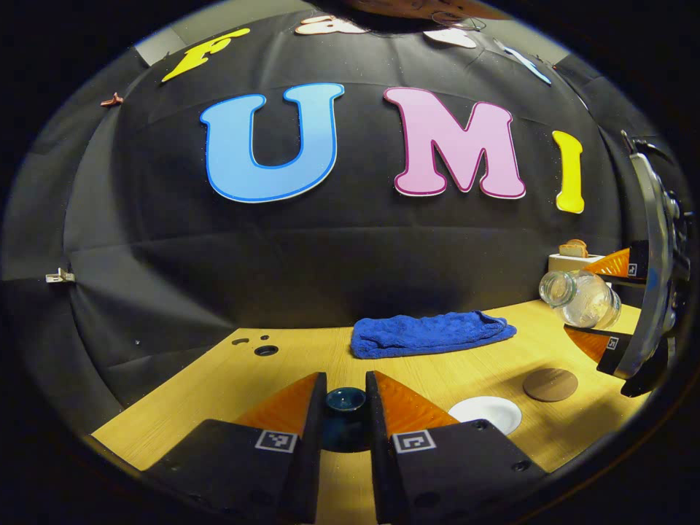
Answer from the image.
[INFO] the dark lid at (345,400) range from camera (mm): 110
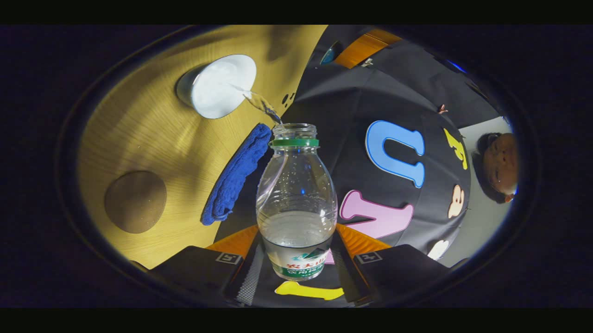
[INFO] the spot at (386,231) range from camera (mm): 458
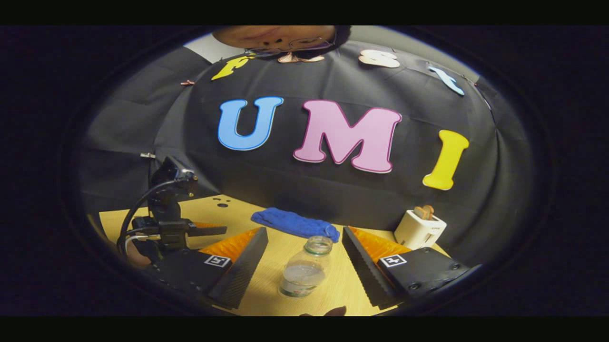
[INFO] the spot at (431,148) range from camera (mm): 511
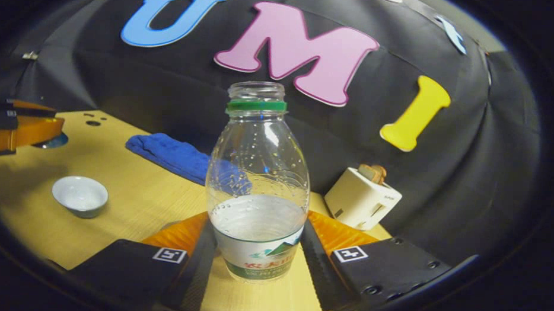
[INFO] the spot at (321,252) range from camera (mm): 93
